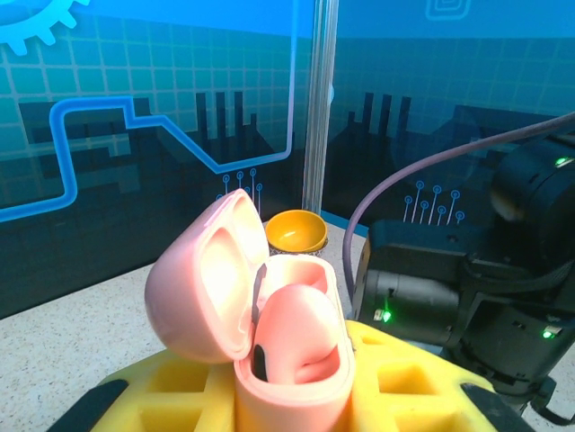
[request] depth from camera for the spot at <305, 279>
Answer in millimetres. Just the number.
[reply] 102
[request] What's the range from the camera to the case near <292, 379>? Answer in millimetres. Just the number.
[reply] 58
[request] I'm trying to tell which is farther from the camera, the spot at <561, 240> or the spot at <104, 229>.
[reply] spot at <104, 229>
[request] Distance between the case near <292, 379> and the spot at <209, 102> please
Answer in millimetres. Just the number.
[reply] 649
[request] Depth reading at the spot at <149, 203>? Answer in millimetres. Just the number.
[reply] 617
